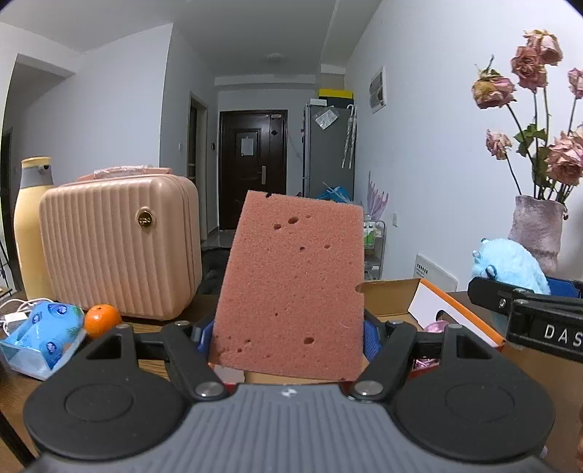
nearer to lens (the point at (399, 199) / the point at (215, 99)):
point at (399, 199)
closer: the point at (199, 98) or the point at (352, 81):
point at (352, 81)
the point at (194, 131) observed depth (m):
3.59
